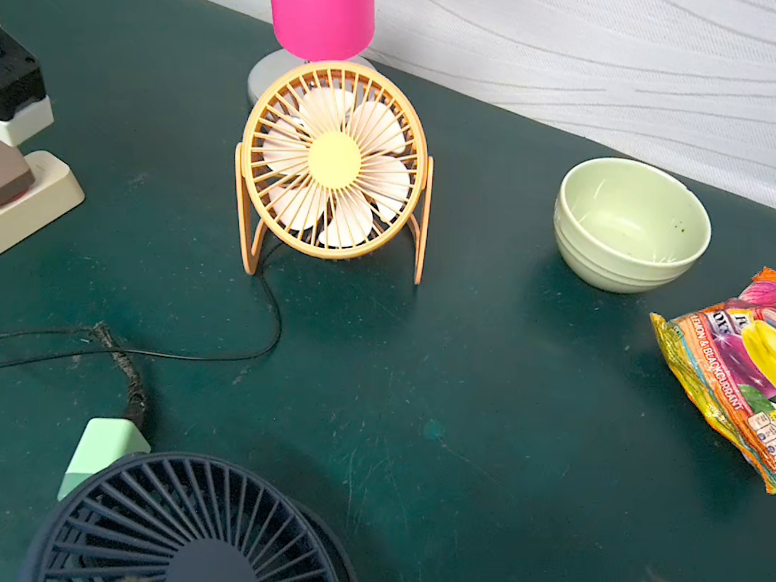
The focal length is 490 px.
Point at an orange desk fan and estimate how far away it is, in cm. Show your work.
Pixel: (333, 165)
Opposite edges: (235, 164), (432, 176)
Size in pixels = sqrt((432 - 235)^2 + (176 - 164)^2) = 197 px
True size: about 14.1 cm
Distance from the camera = focal length * true size / size in pixels = 490 * 14.1 / 197 = 35.1 cm
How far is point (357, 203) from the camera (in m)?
0.364
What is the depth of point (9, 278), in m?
0.389
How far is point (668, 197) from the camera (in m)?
0.417
